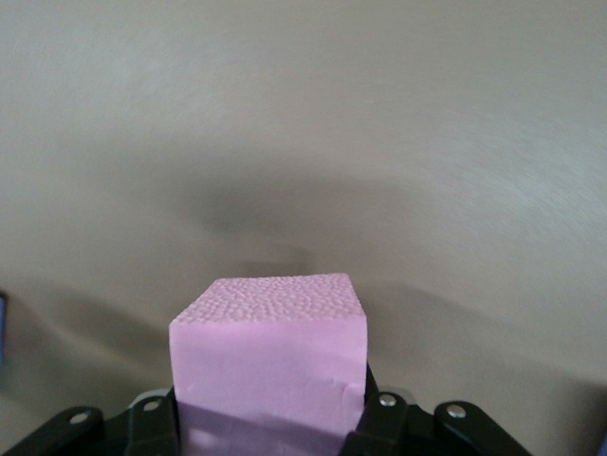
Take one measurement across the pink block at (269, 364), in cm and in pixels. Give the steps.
Actual span ≈ 5.9 cm
Endpoints: (172, 364), (365, 364)
Span in the image = 365 - 172 = 193 px
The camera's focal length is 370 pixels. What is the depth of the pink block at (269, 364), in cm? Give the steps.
Distance = focal length × actual span / span in the image = 370 × 5.9 / 193 = 11.3 cm
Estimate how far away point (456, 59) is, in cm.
18.2
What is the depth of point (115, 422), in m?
0.112
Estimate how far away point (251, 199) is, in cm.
21.4
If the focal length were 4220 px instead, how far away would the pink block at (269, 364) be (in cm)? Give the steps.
Distance = focal length × actual span / span in the image = 4220 × 5.9 / 193 = 129.0 cm
